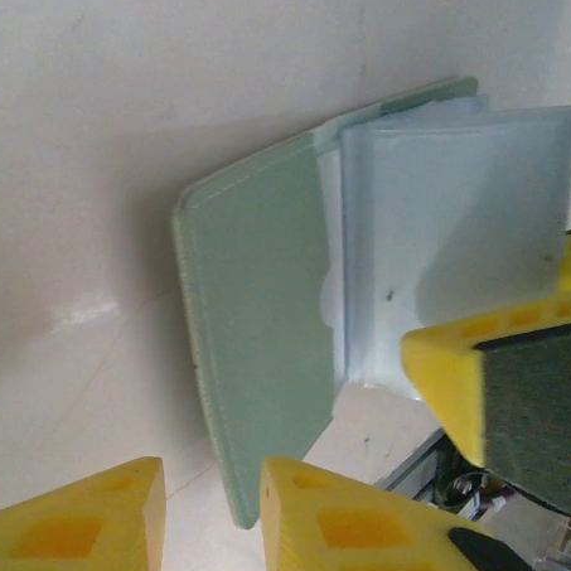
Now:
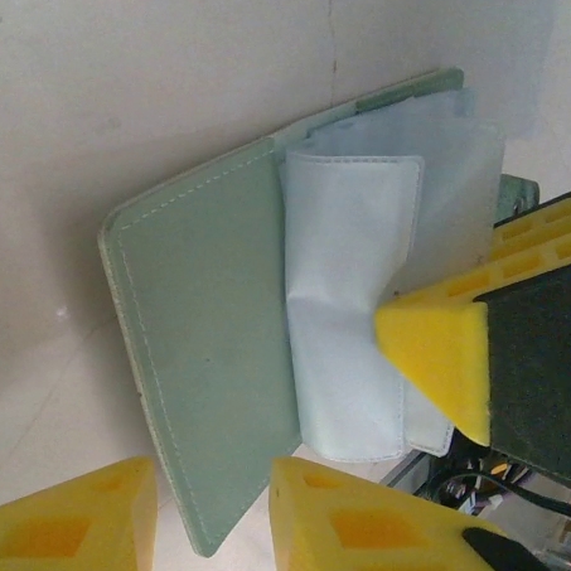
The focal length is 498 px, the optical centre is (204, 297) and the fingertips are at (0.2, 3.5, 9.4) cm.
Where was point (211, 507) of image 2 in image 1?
[252, 480]
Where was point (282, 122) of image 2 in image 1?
[319, 119]
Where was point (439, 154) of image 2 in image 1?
[466, 155]
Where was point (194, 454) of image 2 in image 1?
[241, 423]
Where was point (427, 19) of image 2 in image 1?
[448, 29]
